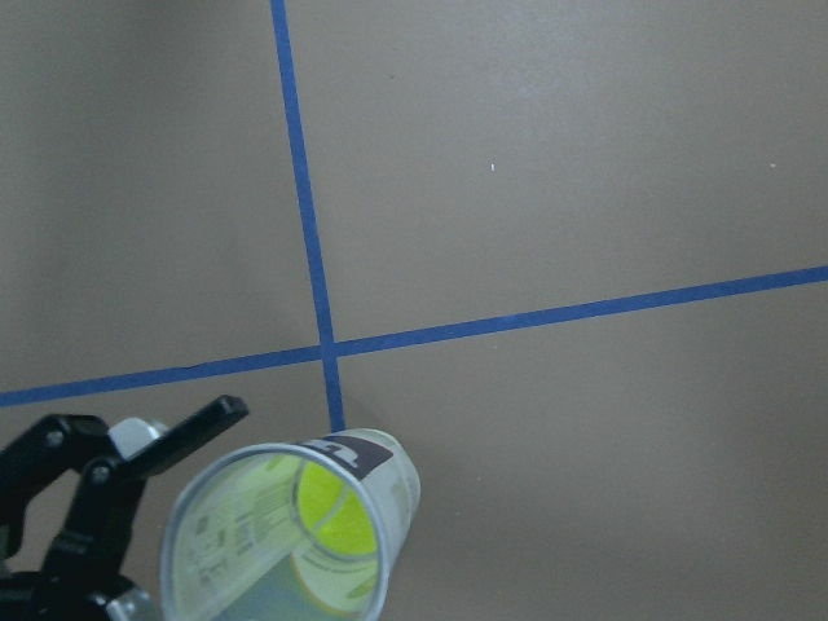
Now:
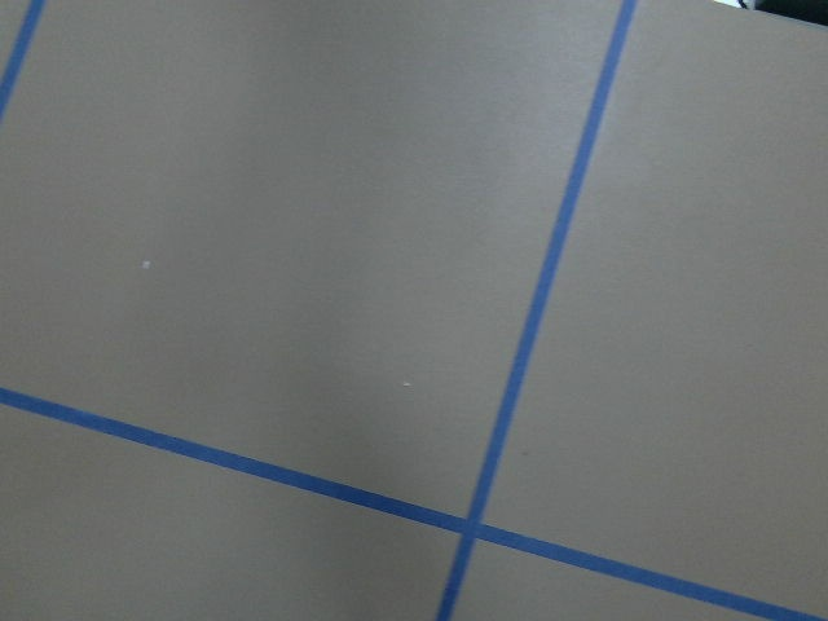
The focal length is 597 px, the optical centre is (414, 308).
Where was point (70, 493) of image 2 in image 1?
[530, 391]
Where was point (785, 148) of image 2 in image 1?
out of view
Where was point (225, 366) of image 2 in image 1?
[609, 221]
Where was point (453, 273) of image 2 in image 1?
[763, 54]
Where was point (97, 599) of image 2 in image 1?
[601, 472]
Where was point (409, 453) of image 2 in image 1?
[806, 223]
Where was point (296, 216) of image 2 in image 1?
[604, 66]
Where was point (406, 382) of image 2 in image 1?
[772, 163]
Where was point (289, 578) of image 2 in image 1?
[759, 377]
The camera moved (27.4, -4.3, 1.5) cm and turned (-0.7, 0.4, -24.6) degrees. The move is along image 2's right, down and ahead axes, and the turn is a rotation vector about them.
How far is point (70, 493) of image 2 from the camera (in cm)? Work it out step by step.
Match in image 1: (530, 391)
Lens distortion: small
Without the rotation = (530, 391) rotated by (0.7, -0.4, 24.6) degrees = (482, 423)
Shift in x = 482 - 70 = 412 px
Pixels from centre = 482 - 414 = 68 px
Depth = (focal length * move right - pixels from centre * move ahead) / shift = (597 * 27.4 - 68 * 1.5) / 412 = (16357.8 - 102) / 412 = 16255.8 / 412 = 39.5 cm
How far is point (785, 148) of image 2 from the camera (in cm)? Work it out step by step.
Match in image 1: out of view, so can't triangulate
Depth by eye: about 42.1 cm
